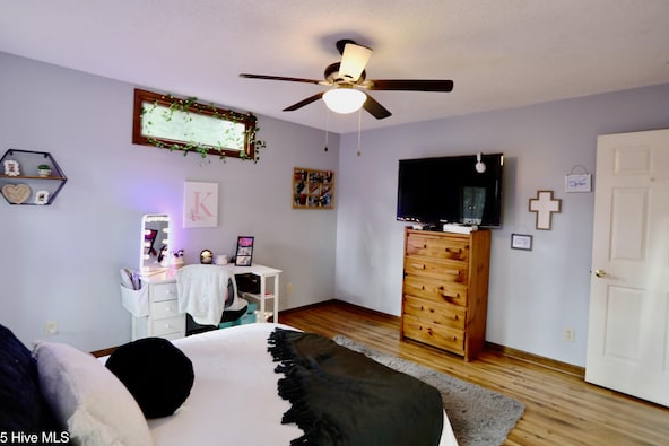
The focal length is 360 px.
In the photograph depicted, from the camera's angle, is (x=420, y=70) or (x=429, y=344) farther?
(x=429, y=344)

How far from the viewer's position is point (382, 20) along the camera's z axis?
1.98 m

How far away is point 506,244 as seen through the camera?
3667 millimetres

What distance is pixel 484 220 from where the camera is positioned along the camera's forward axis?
11.7ft

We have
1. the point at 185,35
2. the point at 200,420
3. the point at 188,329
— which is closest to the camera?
the point at 200,420

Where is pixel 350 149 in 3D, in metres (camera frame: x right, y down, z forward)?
(0.23, -1.04, 5.04)

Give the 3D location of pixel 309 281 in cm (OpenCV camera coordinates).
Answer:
(-35, 81, 491)

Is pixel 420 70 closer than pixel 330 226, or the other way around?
pixel 420 70

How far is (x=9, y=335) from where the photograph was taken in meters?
1.19

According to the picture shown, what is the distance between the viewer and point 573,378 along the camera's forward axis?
10.4ft

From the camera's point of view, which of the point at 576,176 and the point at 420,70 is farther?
the point at 576,176

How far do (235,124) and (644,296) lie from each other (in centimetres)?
409

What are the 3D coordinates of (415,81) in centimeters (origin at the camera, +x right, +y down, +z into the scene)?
(46, -80, 203)

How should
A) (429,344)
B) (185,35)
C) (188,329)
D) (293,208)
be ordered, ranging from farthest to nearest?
(293,208) > (429,344) > (188,329) > (185,35)

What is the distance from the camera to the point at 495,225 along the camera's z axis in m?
3.50

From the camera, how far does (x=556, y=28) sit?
6.68ft

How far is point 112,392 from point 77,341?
249 centimetres

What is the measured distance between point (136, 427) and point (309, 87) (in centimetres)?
275

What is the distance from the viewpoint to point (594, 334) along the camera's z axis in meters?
3.04

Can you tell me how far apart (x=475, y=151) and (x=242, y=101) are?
98.8 inches

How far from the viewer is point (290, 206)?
4624 mm

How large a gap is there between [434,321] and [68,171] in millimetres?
3615

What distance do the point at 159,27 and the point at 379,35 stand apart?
1.33 metres
